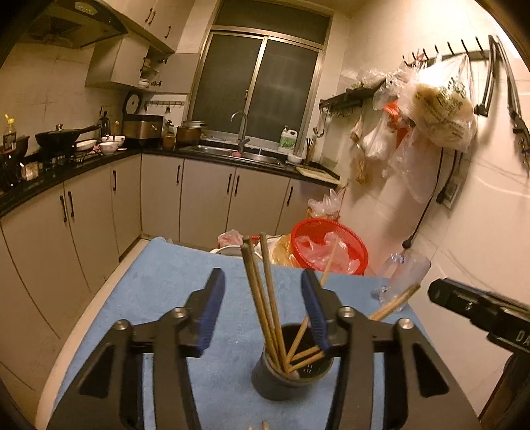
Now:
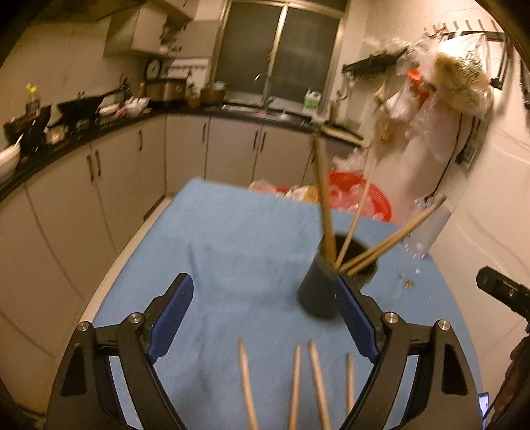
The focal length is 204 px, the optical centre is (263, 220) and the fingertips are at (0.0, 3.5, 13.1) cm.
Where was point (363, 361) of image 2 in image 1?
out of view
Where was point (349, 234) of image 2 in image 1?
[304, 323]
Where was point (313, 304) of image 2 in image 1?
[265, 390]
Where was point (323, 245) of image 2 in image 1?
[269, 344]
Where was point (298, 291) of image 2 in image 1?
[253, 373]
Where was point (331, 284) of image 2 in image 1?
[277, 382]
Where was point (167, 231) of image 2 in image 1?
[123, 303]
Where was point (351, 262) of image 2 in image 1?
[304, 355]
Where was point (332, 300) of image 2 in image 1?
[286, 386]
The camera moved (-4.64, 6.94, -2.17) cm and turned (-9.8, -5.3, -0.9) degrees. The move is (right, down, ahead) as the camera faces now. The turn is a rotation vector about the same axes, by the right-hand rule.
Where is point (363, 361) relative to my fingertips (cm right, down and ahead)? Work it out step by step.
Same point in image 1: out of view, so can't triangulate
Estimated depth ≈ 20.4 cm
Right of the camera ≈ 13.6 cm
Down from the camera ≈ 19.3 cm
Offset = (right, down, depth) - fingertips = (13.6, 19.3, 20.4) - (0.0, 3.5, 13.1) = (13.6, 15.8, 7.3) cm
Would closing now pinch that exact spot? no
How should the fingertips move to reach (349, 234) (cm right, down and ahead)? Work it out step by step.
Same point in image 1: (304, 323)
Lens distortion: too large to triangulate
Estimated depth ≈ 25.5 cm
Right of the camera ≈ 11.4 cm
Down from the camera ≈ 1.9 cm
Offset = (right, down, depth) - fingertips = (11.4, 1.9, 25.5) - (0.0, 3.5, 13.1) = (11.4, -1.6, 12.4) cm
Would closing now pinch that exact spot? no
